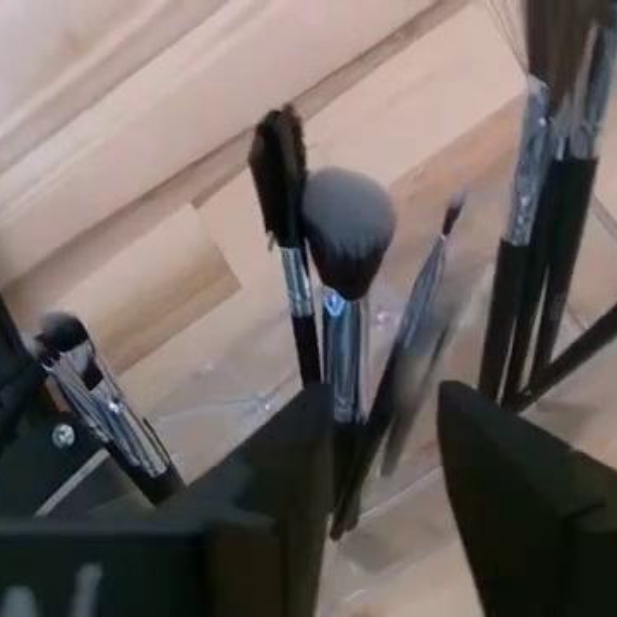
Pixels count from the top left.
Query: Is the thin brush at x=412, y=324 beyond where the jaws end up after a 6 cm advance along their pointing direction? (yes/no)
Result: yes
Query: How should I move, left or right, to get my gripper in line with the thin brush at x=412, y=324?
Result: right
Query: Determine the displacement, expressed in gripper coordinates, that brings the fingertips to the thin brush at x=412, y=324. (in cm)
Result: 1.8 cm right, 2.3 cm down, 10.7 cm forward
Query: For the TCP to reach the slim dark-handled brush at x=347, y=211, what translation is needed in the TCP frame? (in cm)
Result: 0.8 cm left, 3.6 cm up, 1.7 cm forward
